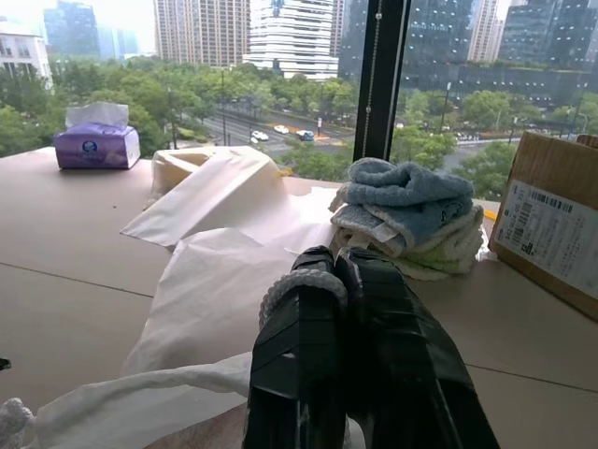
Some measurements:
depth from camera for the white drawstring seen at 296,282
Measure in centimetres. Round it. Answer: The white drawstring seen at 296,282 sits about 8 cm away.
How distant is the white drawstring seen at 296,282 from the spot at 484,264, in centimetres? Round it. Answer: It comes to 37 cm.
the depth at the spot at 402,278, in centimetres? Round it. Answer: 8 cm.
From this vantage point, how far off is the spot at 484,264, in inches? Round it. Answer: The camera is 15 in from the spot at 484,264.
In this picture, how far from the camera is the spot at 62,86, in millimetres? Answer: 936 mm.
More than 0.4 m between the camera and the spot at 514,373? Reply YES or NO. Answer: NO
